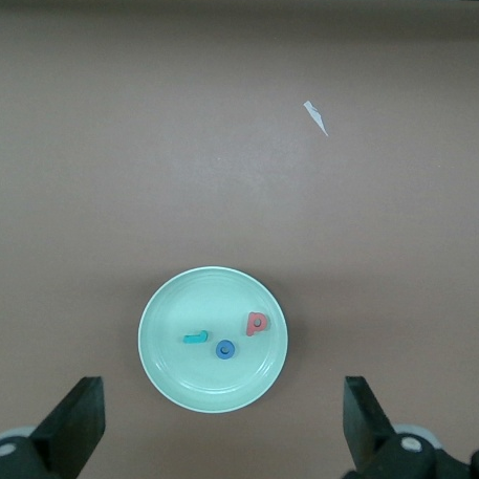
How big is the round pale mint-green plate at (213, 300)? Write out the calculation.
True size ≈ 19.7 cm
Opposite edges: (138, 339), (287, 339)
Apparent size = 287 - 138 = 149 px
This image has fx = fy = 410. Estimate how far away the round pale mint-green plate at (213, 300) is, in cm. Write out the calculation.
Distance = focal length * true size / apparent size = 410 * 19.7 / 149 = 54.2 cm
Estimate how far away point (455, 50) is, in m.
0.55
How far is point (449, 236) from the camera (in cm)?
56.2
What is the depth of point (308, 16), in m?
0.55
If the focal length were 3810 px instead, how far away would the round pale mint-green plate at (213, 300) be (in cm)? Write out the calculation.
Distance = focal length * true size / apparent size = 3810 * 19.7 / 149 = 503.7 cm
